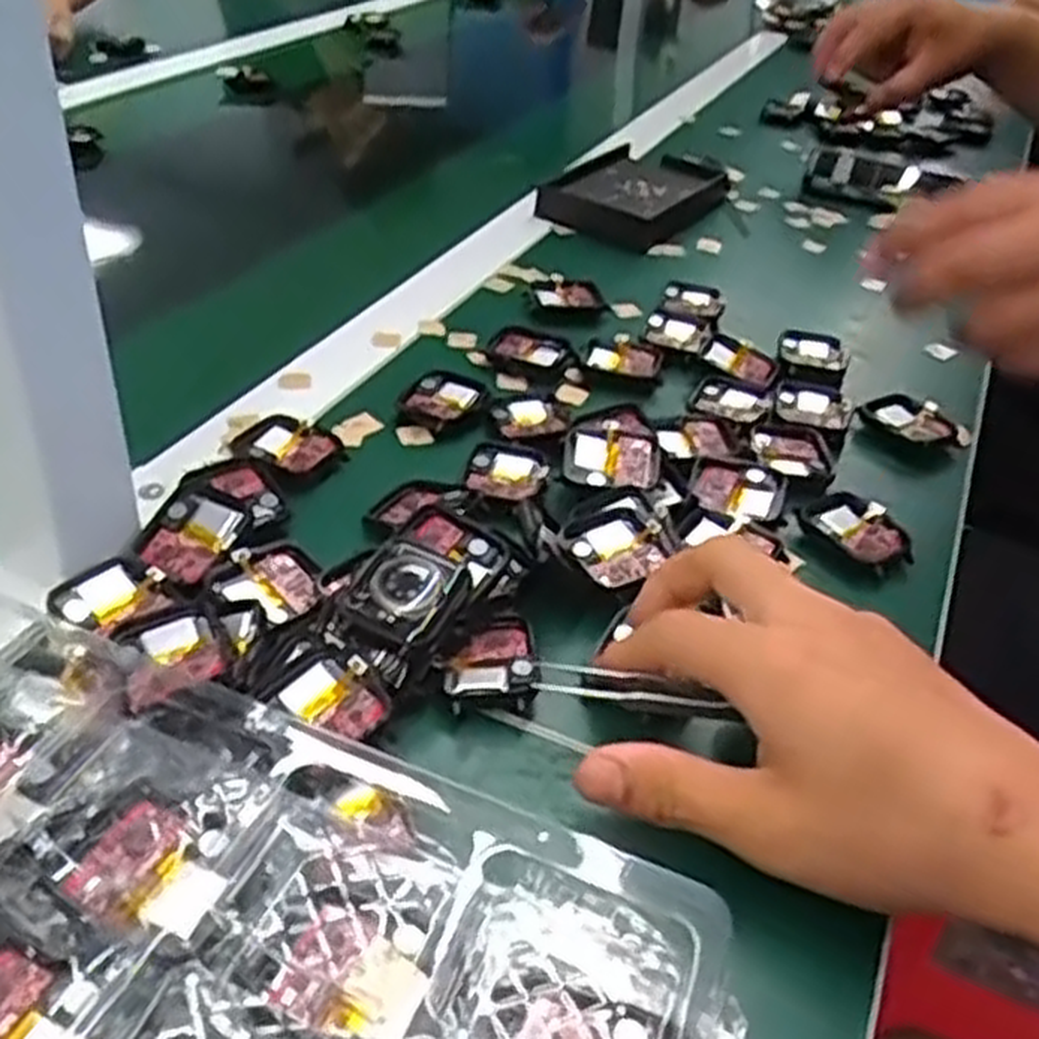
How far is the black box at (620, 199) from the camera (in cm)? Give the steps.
Edges: (535, 214), (728, 181)
Real size: about 14.5 cm
Size in the image = sqrt((728 - 535)^2 + (214 - 181)^2) = 196 px
Focal length: about 1030 px
Depth = focal length * real size / size in the image = 1030 * 14.5 / 196 = 76.2 cm
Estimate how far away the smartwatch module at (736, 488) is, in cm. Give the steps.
Edges: (689, 478), (785, 502)
Real size: about 4.5 cm
Size in the image = sqrt((785 - 689)^2 + (502 - 478)^2) = 99 px
Depth = focal length * real size / size in the image = 1030 * 4.5 / 99 = 46.8 cm
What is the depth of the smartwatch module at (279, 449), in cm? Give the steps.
Edges: (243, 430), (335, 461)
Real size: about 4.4 cm
Size in the image = sqrt((335 - 243)^2 + (461 - 430)^2) = 97 px
Depth = focal length * real size / size in the image = 1030 * 4.4 / 97 = 46.7 cm
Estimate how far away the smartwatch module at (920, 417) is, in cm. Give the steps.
Edges: (856, 408), (971, 436)
Real size: about 6.2 cm
Size in the image = sqrt((971 - 856)^2 + (436 - 408)^2) = 118 px
Depth = focal length * real size / size in the image = 1030 * 6.2 / 118 = 54.1 cm
